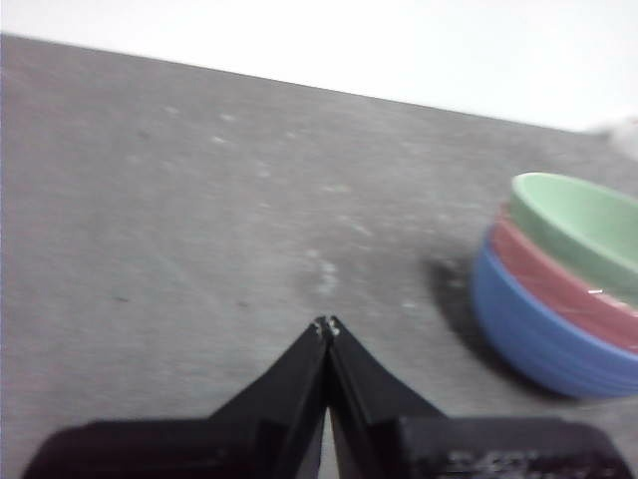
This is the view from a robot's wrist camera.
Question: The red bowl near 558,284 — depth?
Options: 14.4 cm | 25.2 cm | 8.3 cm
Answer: 25.2 cm

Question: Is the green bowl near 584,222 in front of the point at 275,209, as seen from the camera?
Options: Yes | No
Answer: Yes

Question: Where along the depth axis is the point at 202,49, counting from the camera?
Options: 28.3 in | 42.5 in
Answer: 28.3 in

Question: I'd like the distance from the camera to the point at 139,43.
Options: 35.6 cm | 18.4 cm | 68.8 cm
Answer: 68.8 cm

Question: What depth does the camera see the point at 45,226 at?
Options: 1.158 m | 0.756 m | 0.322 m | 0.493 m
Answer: 0.322 m

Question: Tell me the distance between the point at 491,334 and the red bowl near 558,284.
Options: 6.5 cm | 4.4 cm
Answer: 6.5 cm

